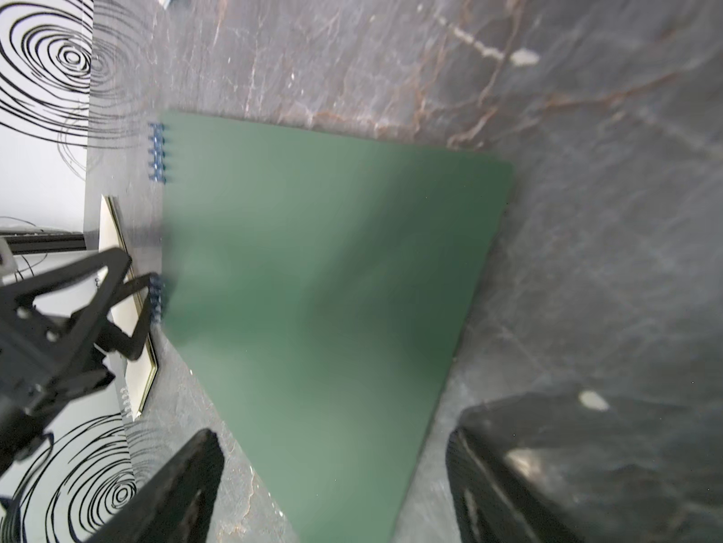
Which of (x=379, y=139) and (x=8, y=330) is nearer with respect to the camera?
(x=379, y=139)

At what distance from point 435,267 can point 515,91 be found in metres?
0.047

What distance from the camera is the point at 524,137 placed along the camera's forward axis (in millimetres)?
79

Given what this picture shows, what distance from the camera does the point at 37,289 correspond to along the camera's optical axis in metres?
0.173

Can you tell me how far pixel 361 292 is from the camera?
117mm

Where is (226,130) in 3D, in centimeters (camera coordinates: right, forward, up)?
(-8.0, 17.2, 7.8)

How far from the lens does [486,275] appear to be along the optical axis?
3.47 inches

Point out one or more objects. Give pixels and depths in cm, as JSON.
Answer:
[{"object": "dark green notebook", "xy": [308, 282], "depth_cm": 13.7}, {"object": "cream notebook", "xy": [141, 389], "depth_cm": 37.0}]

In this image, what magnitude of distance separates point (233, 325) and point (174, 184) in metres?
0.129

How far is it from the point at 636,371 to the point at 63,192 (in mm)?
890

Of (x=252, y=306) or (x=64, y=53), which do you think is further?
(x=64, y=53)

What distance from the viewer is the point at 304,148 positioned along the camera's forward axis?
0.129 metres

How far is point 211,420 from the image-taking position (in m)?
0.237

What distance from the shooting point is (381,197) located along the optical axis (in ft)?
0.350

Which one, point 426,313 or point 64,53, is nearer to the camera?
point 426,313

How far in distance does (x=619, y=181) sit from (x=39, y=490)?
2.806 ft

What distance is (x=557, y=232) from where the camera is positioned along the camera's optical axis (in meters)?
0.077

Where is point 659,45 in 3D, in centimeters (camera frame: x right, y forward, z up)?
(5.6, 6.3, 4.0)
